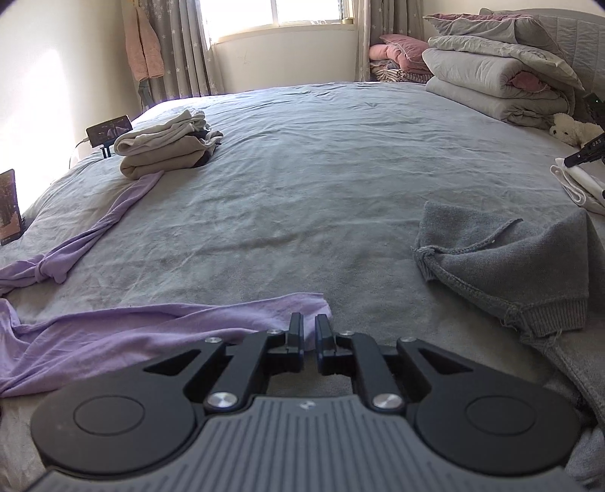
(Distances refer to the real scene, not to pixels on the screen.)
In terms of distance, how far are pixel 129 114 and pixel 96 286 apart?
2566 mm

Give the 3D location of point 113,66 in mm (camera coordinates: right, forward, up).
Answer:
(-1645, 1595, 1583)

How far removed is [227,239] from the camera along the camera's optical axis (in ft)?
0.966

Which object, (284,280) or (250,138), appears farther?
(250,138)

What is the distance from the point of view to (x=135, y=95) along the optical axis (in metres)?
2.034

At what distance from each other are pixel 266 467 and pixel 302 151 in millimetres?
498

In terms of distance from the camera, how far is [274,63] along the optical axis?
212.4 centimetres

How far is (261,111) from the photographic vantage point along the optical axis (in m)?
0.835

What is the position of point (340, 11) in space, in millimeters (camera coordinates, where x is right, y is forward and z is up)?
(340, 1948, 2284)

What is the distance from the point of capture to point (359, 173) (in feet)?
1.309

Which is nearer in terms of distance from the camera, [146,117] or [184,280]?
[184,280]

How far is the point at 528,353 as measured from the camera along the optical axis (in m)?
0.154

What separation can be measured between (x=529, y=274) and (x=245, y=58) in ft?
8.774

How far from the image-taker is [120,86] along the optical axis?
5.809ft

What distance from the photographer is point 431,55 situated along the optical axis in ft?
3.343

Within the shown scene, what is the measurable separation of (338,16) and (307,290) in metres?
2.888

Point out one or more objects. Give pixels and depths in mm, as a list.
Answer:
- grey sweater (510,261): 166 mm
